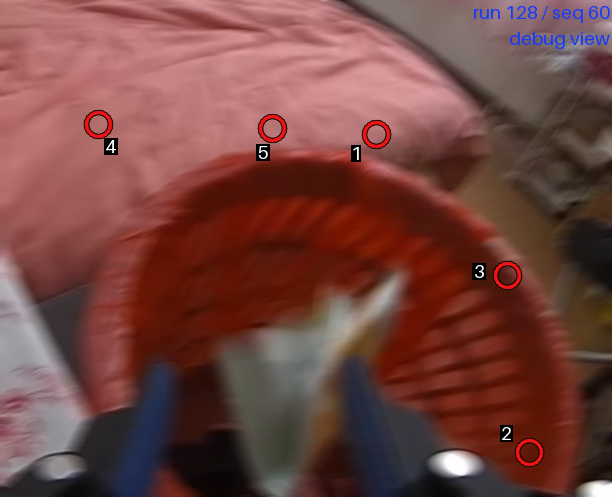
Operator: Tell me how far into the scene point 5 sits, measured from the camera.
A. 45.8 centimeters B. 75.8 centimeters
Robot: B
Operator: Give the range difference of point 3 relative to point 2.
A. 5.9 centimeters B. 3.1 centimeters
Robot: A
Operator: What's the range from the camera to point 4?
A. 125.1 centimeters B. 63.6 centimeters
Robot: B
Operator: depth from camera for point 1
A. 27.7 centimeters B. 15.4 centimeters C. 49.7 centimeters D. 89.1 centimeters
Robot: D
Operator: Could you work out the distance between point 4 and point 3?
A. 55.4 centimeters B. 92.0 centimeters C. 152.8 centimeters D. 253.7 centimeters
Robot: A
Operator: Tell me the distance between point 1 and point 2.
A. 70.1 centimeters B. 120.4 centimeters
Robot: A
